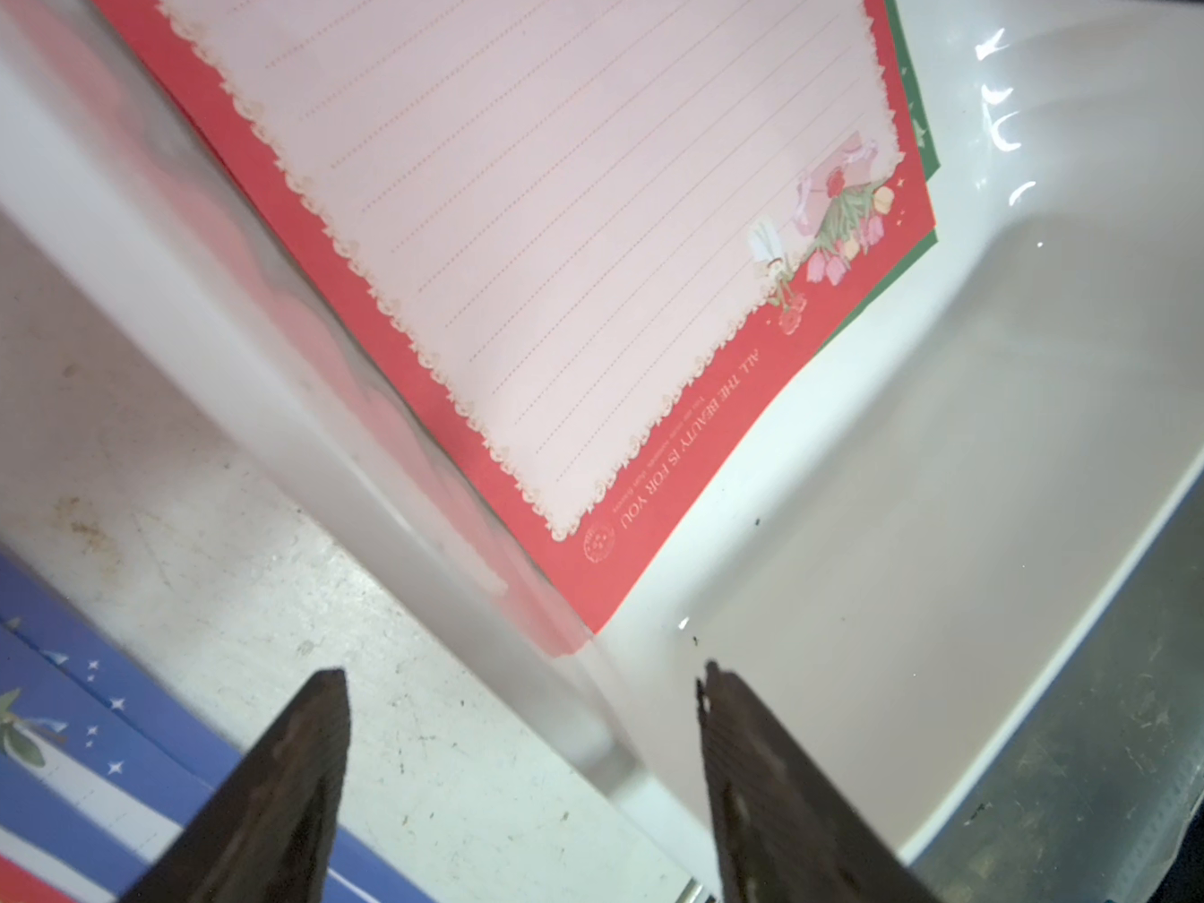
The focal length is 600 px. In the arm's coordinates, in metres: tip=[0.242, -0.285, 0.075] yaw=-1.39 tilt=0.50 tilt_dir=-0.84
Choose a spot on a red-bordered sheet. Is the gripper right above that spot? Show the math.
Red-bordered sheet: at (561, 133)
Spot straight below the gripper: (520, 707)
Offset right in the picture ≈ 0.038 m
Offset up in the picture ≈ 0.090 m
Picture right, in the arm's axes = (cos(yaw), sin(yaw)) = (cos(-1.39), sin(-1.39)) = (0.180, -0.984)
Picture up, in the arm's axes = (-sin(yaw), cos(yaw)) = (0.984, 0.180)
Move = offset right × picture right + offset up × picture up = 0.038 × (0.180, -0.984) + 0.090 × (0.984, 0.180) = (0.095, -0.021) m
Goal = tip + move = (0.242, -0.285) + (0.095, -0.021) = (0.337, -0.306) m
Distance to move = √(0.095² + (-0.021)²) = 0.097 m
Lined up (within 0.02 m)? 0.097 ≥ 0.02, so no
